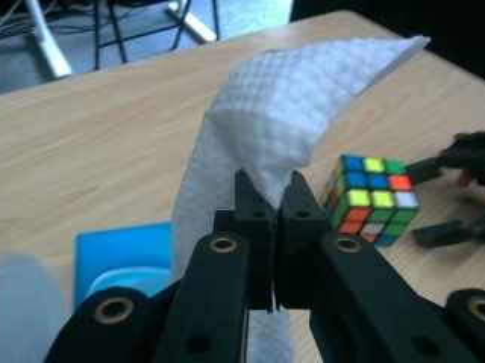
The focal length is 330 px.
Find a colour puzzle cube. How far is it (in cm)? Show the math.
Position in the image: (367, 198)
Edges: (329, 181), (416, 213)
Size in the image = √((416 − 329)² + (213 − 181)²) = 93 px
Real size ≈ 7.3 cm
Depth = focal length × real size ÷ size in the image = 330 × 7.3 ÷ 93 = 25.9 cm
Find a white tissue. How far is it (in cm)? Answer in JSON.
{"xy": [287, 93], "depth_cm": 8.5}
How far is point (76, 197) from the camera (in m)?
0.30
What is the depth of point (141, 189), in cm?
31.7
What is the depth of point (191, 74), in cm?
45.4
